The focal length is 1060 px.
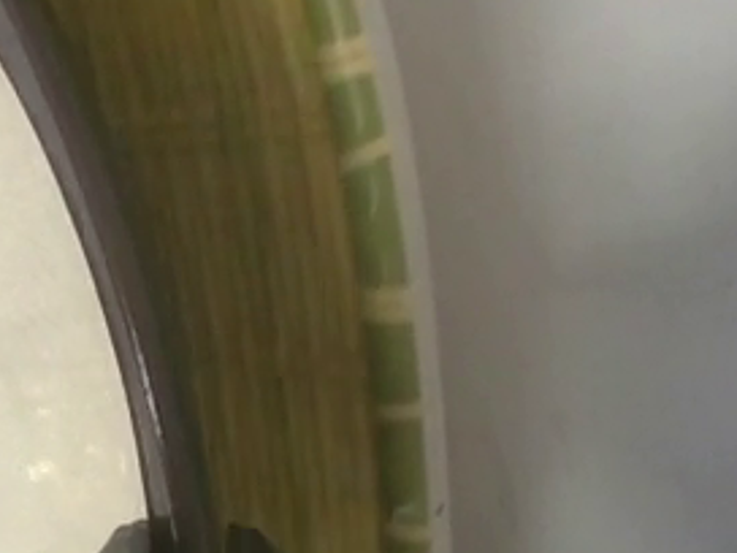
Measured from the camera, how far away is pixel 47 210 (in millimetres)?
166

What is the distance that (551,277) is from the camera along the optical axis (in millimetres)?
158

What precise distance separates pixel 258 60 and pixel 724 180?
0.06m

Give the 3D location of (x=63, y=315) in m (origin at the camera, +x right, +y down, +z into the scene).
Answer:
(-0.050, 0.006, 0.169)

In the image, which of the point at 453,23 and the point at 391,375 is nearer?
the point at 391,375

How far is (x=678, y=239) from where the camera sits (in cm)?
14.6

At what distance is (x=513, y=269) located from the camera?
162 mm

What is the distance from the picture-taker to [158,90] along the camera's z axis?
14.2 cm

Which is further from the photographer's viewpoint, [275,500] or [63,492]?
[63,492]

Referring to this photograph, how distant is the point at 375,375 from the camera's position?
13.5 cm

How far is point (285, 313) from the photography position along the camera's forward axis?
0.14 meters

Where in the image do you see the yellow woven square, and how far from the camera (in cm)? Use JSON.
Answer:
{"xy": [261, 177], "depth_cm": 13.7}

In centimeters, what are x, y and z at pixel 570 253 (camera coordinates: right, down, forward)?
(2.8, -0.3, 15.6)

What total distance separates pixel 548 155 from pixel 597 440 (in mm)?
41

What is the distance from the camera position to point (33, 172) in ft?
0.54

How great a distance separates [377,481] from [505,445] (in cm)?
3.5

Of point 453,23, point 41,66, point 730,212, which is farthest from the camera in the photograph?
point 453,23

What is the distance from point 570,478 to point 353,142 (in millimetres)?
64
